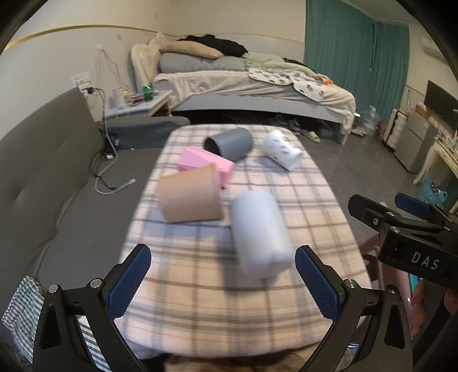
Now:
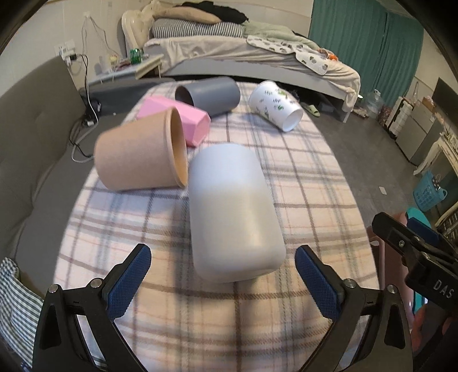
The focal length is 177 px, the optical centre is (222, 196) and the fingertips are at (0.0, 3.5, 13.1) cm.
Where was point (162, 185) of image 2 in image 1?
[207, 218]
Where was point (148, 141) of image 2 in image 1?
[203, 189]
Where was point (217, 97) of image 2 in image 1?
[237, 146]
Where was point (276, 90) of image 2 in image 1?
[281, 138]
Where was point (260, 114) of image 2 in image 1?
[270, 157]
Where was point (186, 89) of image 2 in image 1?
[213, 140]
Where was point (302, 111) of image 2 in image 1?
[302, 152]
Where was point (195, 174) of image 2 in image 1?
[236, 212]
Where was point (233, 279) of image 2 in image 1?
[266, 273]
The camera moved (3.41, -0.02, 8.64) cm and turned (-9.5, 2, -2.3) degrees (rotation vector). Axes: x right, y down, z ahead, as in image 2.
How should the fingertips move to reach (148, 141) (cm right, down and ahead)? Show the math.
Same point in image 1: (203, 189)
Lens distortion: too large to triangulate
Estimated depth ≈ 14.1 cm
Right of the camera ≈ -6.5 cm
Down from the camera ≈ -4.8 cm
Offset = (right, down, depth) - fingertips = (-6.5, -4.8, 14.1) - (0.0, 3.5, 13.1) = (-6.5, -8.3, 1.0) cm
Between the fingers? no
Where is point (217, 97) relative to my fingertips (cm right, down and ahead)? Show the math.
Same point in image 1: (237, 146)
Lens distortion: too large to triangulate
Estimated depth ≈ 25.9 cm
Right of the camera ≈ -0.9 cm
Down from the camera ≈ -16.3 cm
Offset = (right, down, depth) - fingertips = (-0.9, -16.3, 25.9) - (0.0, 3.5, 13.1) = (-0.9, -19.8, 12.8) cm
Between the fingers? no
